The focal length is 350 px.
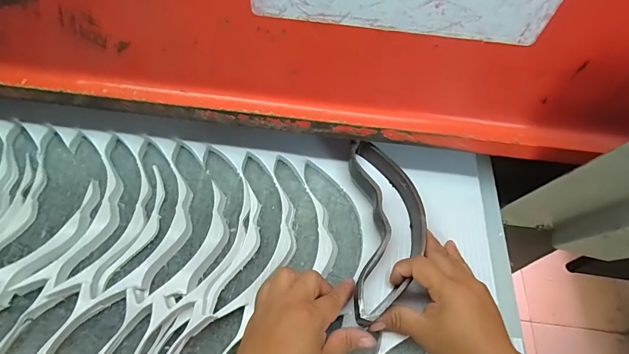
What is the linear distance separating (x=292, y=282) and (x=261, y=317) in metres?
0.043

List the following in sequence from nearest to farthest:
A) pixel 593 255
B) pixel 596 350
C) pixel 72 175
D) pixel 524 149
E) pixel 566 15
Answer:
pixel 566 15
pixel 524 149
pixel 72 175
pixel 593 255
pixel 596 350

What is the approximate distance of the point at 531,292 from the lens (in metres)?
1.438

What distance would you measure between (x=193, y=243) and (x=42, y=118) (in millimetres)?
247

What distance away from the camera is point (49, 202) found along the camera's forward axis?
41.6 centimetres

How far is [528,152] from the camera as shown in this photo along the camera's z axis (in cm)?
40.3

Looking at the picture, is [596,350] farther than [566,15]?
Yes

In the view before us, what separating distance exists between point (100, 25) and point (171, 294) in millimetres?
264

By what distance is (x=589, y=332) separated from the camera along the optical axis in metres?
1.365

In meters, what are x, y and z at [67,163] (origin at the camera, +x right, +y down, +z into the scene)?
(-0.304, -0.015, 0.443)

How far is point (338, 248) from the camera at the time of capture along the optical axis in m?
0.405

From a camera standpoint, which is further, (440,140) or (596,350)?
(596,350)

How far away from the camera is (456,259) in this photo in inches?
14.52

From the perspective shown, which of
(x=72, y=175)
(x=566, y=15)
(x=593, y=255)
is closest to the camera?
(x=566, y=15)

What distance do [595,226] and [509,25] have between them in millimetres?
296

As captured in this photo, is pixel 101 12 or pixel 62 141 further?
pixel 62 141

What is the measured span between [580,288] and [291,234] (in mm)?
1507

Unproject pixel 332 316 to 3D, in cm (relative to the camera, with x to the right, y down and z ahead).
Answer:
(1.7, 12.8, 31.7)

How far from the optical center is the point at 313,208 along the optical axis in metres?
0.429

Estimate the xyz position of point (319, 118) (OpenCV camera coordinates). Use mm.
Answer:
(6, -64, 393)

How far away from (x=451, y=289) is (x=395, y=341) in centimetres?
8.6

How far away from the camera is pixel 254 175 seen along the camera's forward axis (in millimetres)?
451

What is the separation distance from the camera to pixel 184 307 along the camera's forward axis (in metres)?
0.347
